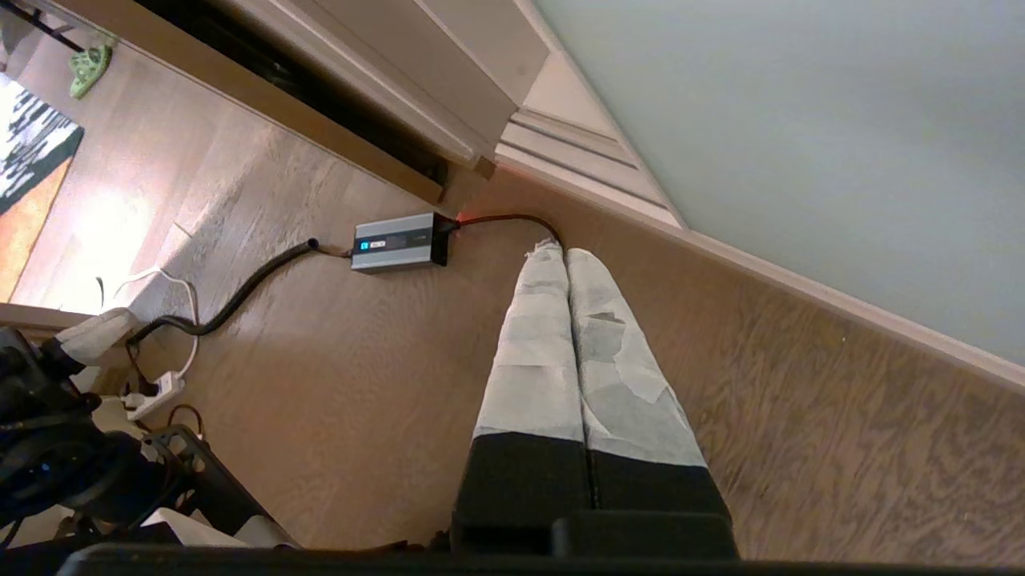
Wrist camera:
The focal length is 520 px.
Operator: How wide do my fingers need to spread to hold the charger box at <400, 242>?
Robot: I'd estimate 4.5 in.
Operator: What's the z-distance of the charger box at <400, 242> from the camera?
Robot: About 42.3 in from the camera.
